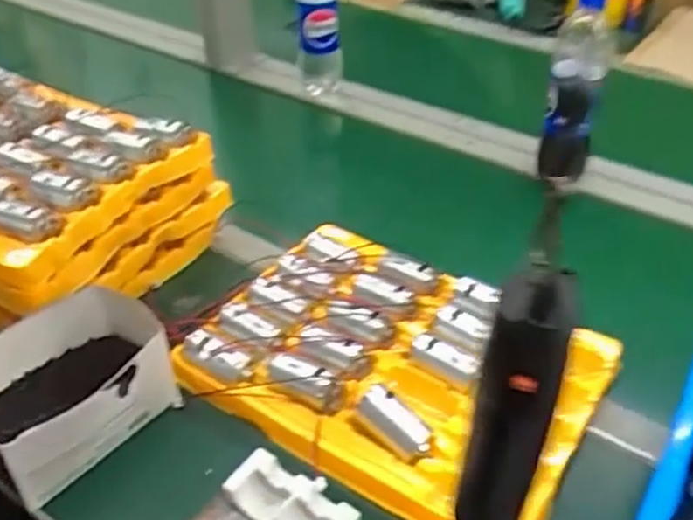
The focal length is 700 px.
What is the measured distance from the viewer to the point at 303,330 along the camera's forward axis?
0.616 meters

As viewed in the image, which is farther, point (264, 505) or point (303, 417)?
point (303, 417)

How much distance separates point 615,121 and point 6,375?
1011 mm

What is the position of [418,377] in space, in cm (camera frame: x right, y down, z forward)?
(6.1, 9.9, 59.3)

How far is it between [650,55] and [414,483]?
100.0 centimetres

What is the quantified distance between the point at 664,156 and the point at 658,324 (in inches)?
16.83

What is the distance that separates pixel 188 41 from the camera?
114.5 centimetres

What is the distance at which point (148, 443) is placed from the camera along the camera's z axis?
569 millimetres

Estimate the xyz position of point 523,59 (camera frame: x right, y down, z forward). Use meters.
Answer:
(0.324, -0.365, 1.253)

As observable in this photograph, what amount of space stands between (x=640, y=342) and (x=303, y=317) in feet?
1.603

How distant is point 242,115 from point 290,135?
91 mm

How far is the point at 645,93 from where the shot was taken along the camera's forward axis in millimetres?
1135

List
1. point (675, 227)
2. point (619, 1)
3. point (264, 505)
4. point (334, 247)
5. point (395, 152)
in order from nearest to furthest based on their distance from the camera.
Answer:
point (264, 505) → point (334, 247) → point (675, 227) → point (395, 152) → point (619, 1)

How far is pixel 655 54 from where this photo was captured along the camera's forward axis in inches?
47.56

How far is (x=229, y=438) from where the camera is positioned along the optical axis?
563 millimetres

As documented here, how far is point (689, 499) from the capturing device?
1.616 feet

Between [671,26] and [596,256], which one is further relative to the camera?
[671,26]

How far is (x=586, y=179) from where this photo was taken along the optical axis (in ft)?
2.788

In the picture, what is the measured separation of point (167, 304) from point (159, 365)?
130 millimetres

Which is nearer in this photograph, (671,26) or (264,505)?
(264,505)

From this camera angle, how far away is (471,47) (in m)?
1.289

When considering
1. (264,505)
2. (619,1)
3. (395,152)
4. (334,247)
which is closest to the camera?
(264,505)

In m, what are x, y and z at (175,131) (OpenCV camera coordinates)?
(-0.166, -0.125, 0.678)
